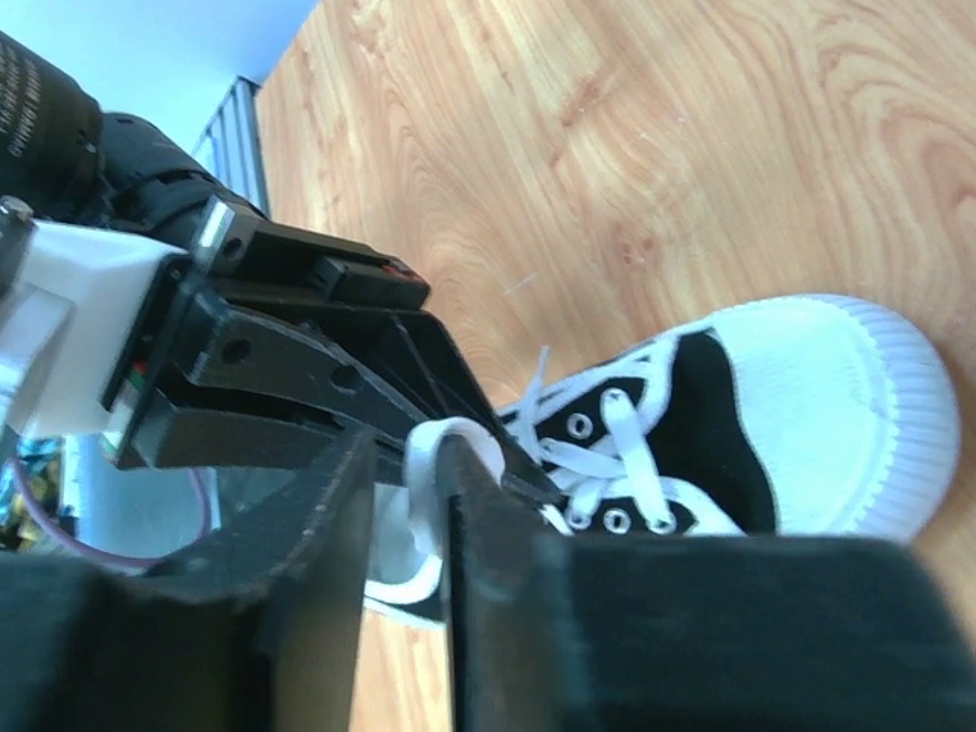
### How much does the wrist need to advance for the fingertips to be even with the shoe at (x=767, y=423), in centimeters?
3.2 centimeters.

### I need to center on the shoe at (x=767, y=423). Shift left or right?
The shoe at (x=767, y=423)? right.

